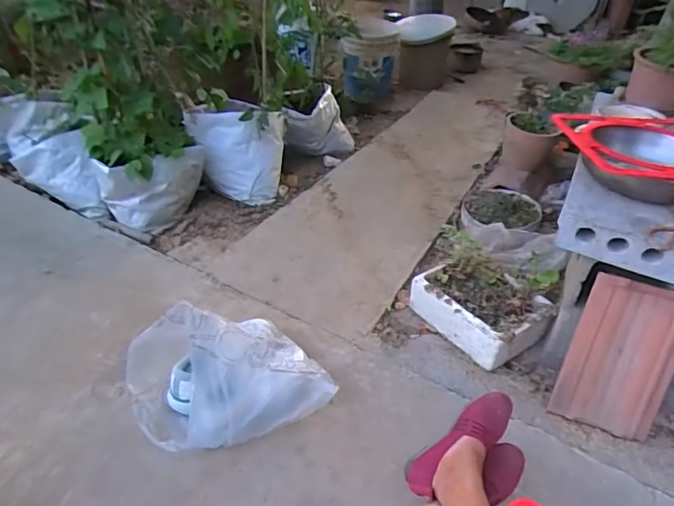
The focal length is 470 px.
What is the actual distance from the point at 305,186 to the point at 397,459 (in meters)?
1.148

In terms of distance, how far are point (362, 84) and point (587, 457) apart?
2.101 metres

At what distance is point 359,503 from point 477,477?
0.258m

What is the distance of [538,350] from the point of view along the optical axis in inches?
49.54

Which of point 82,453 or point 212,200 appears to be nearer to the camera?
point 82,453

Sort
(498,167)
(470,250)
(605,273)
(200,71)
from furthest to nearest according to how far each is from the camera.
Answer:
(498,167) → (200,71) → (470,250) → (605,273)

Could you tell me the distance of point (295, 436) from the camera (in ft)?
3.237

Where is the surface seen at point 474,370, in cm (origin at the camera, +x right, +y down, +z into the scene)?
(34.7, 29.6, 117.9)

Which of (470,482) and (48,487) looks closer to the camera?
(470,482)

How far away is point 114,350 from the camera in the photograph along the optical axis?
44.74 inches

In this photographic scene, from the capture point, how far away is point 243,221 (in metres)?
1.637

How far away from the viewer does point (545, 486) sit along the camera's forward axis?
37.36 inches

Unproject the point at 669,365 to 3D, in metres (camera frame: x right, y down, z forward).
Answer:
(0.718, 0.243, 1.012)

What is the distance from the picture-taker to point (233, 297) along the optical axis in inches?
52.51

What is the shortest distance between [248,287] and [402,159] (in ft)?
3.439

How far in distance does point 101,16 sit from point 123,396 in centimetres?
113.7

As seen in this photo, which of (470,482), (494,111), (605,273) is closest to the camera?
(470,482)

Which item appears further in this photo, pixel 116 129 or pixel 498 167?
pixel 498 167

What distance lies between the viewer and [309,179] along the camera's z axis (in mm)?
1890

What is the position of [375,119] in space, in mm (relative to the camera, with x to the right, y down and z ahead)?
(202, -703, 2465)

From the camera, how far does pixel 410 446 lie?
3.161 feet

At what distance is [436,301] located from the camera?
1.244m

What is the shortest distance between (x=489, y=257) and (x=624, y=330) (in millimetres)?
407
